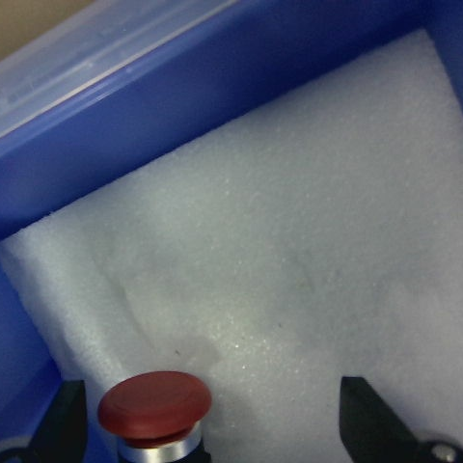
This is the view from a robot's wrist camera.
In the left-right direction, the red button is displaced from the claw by 2 cm to the left.
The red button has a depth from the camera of 14 cm.
